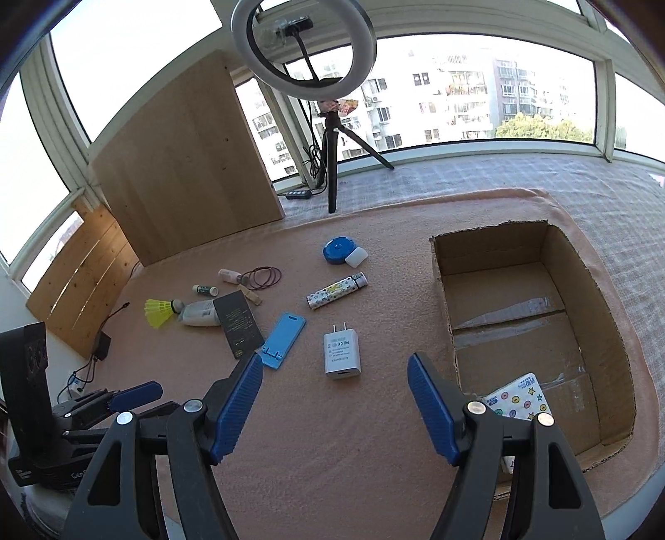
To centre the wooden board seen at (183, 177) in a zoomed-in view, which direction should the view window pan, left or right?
left
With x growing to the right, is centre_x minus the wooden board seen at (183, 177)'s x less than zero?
no
